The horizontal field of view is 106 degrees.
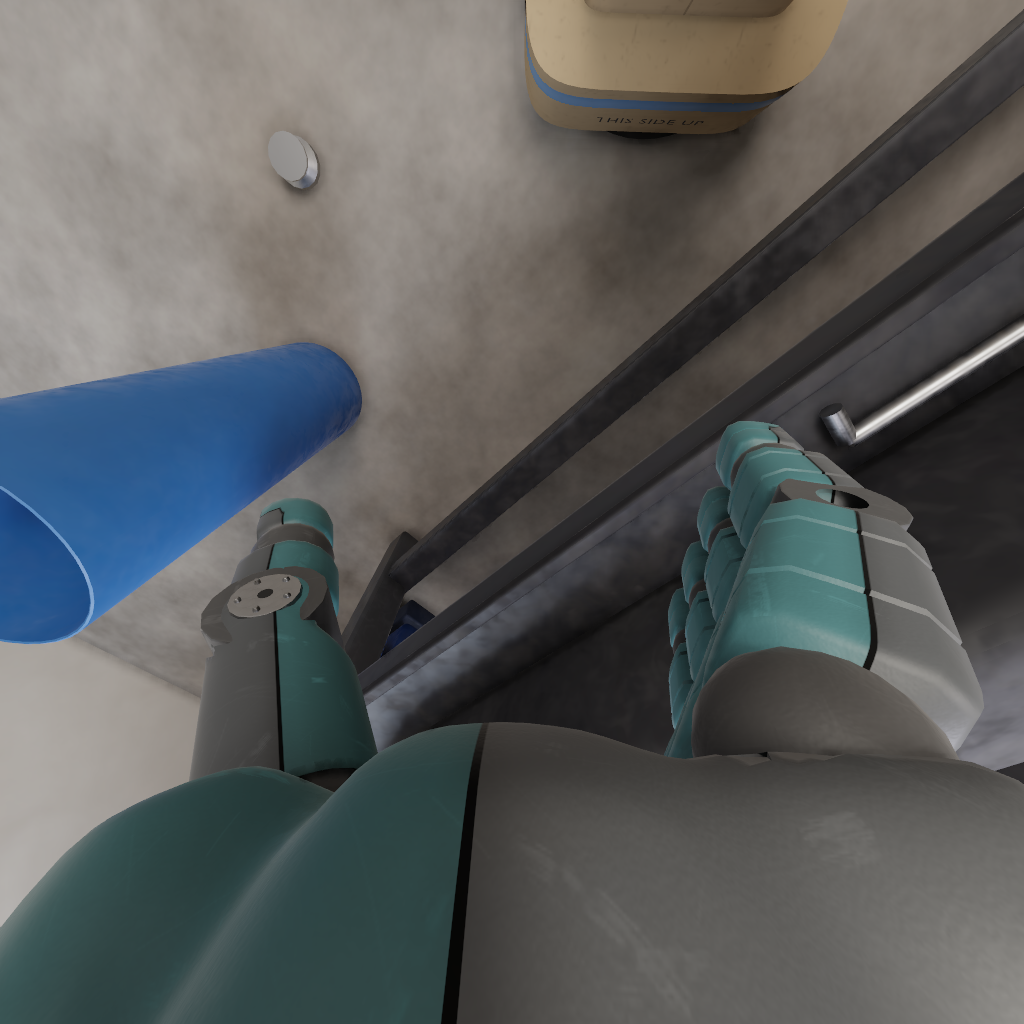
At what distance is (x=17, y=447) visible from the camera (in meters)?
0.376

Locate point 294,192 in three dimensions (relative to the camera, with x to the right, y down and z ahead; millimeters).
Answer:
(-498, -732, 871)

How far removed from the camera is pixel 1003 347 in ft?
0.926

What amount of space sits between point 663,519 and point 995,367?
0.276m

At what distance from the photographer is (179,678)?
1717 millimetres

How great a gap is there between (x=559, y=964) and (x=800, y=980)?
0.046ft

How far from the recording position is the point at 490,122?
0.808 meters

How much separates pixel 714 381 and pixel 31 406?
50.75 inches

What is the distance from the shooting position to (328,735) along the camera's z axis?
0.077 m

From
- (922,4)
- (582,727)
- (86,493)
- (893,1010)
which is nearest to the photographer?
(893,1010)

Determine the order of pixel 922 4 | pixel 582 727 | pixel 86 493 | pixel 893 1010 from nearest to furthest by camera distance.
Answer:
1. pixel 893 1010
2. pixel 582 727
3. pixel 86 493
4. pixel 922 4

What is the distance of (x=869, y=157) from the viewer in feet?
2.122

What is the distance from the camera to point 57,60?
30.51 inches

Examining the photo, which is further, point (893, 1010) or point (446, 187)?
point (446, 187)

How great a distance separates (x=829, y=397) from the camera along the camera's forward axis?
0.317 meters

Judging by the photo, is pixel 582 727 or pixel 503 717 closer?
pixel 582 727

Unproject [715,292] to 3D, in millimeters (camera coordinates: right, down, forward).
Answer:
(399, -431, 746)

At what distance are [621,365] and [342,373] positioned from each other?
2.314ft

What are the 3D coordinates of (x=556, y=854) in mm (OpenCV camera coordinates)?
(3, 21, 24)

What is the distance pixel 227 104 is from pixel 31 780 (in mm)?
2128

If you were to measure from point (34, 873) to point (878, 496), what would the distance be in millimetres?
2264

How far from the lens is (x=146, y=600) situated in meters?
1.490
